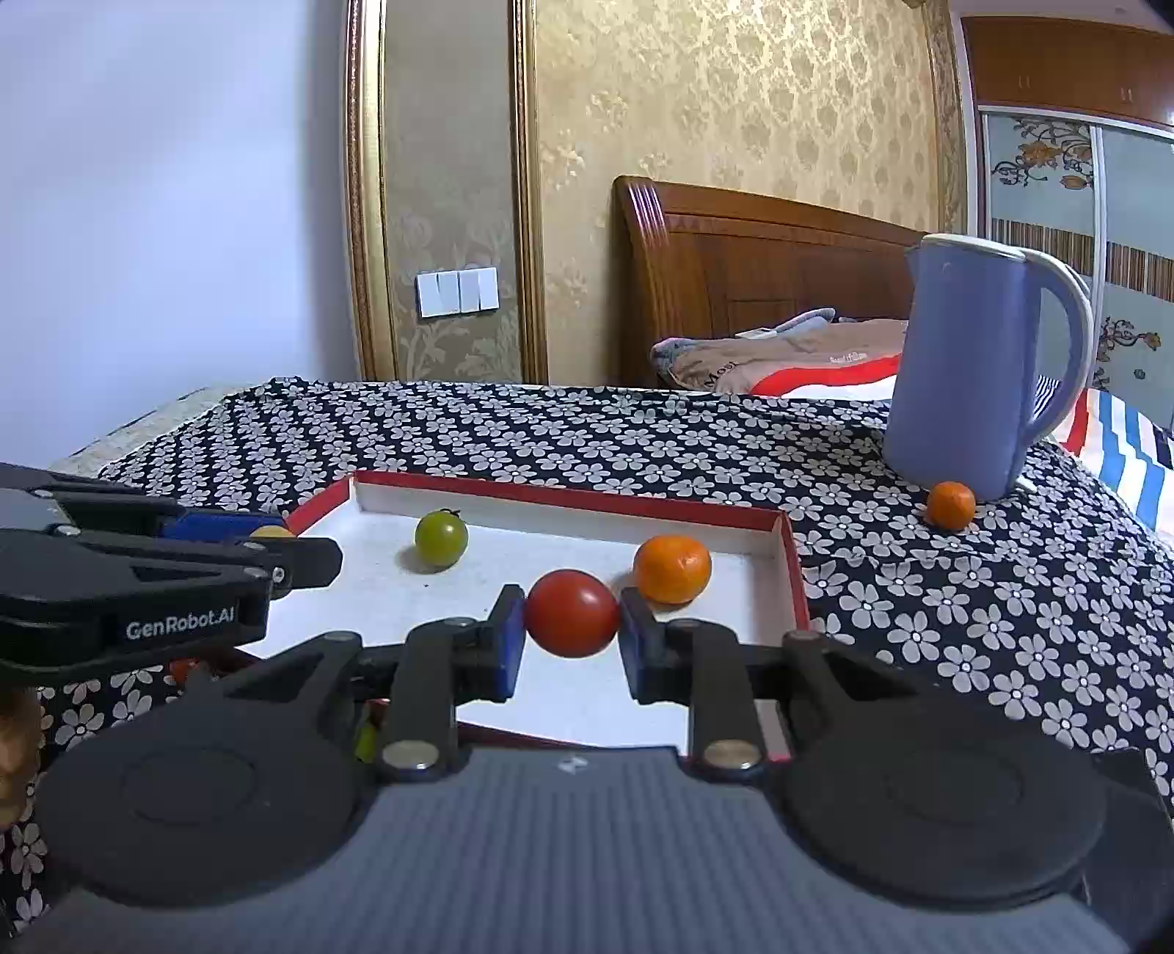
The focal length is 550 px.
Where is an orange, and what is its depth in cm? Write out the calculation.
Location: (670, 568)
Edges: (633, 569), (711, 569)
Apparent span = 711 - 633 = 78 px
Physical span: about 4.4 cm
Distance = focal length * physical span / apparent span = 550 * 4.4 / 78 = 31.0 cm
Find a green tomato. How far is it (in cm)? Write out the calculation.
Location: (442, 534)
Edges: (432, 512), (450, 565)
Apparent span = sqrt((450 - 432)^2 + (565 - 512)^2) = 56 px
Physical span: about 3.5 cm
Distance = focal length * physical span / apparent span = 550 * 3.5 / 56 = 34.4 cm
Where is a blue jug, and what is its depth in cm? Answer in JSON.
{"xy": [963, 422], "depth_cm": 39.3}
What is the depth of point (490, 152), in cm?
101.7
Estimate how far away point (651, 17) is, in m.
1.09
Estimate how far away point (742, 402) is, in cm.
62.7
